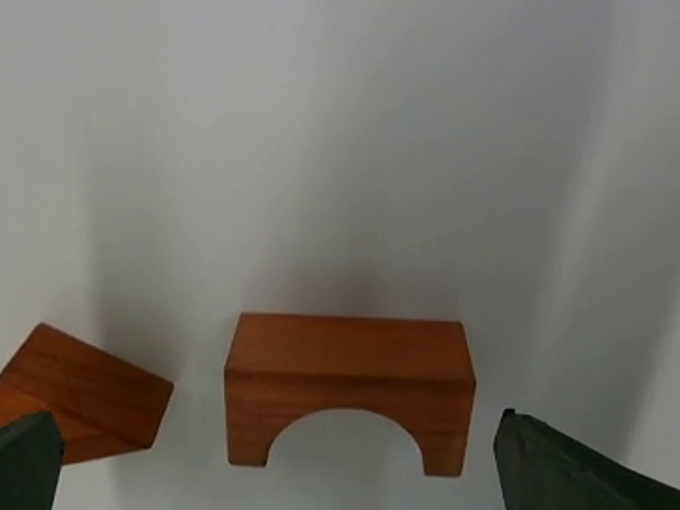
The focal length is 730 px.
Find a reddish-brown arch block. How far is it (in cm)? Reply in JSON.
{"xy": [294, 365], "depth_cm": 17.5}
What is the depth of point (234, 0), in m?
0.158
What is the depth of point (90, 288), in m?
0.196
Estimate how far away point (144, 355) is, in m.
0.206
